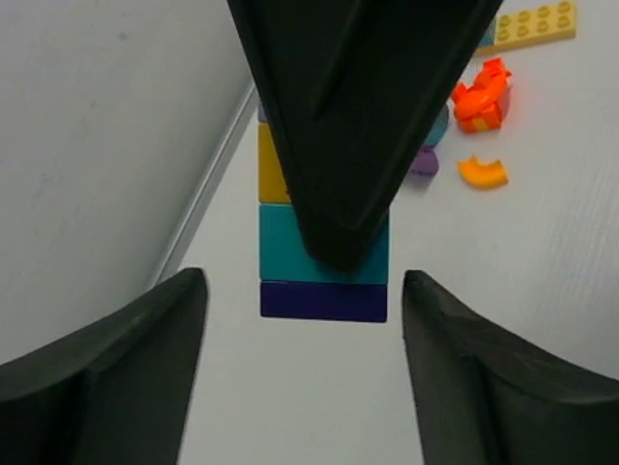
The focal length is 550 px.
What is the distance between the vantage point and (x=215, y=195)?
0.59m

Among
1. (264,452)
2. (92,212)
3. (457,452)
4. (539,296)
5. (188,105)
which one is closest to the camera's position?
(457,452)

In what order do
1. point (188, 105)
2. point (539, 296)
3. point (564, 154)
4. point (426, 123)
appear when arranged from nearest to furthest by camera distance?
point (426, 123) < point (539, 296) < point (564, 154) < point (188, 105)

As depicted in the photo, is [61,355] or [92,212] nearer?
[61,355]

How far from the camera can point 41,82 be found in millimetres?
507

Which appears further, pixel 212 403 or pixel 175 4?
pixel 175 4

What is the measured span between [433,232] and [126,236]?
33.6cm

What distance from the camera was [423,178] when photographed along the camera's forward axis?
0.45 metres

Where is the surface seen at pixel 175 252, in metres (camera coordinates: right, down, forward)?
(-0.143, 0.021, 0.598)

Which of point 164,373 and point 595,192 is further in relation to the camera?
point 595,192

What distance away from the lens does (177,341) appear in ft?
0.41

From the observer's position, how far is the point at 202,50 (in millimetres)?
630

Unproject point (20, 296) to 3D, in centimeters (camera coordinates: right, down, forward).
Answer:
(-27.0, 5.9, 52.1)

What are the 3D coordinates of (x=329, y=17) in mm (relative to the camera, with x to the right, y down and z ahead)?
(4, -44, 113)

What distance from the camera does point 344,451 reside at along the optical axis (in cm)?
38.8

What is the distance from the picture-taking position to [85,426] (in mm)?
78

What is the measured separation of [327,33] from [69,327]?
0.53 m

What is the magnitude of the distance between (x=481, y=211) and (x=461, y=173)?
38 mm

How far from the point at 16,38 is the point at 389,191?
0.48 m

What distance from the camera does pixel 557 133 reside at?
0.40 meters

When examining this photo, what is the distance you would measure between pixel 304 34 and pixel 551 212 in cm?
31.6

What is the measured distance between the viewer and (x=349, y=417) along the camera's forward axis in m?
0.40
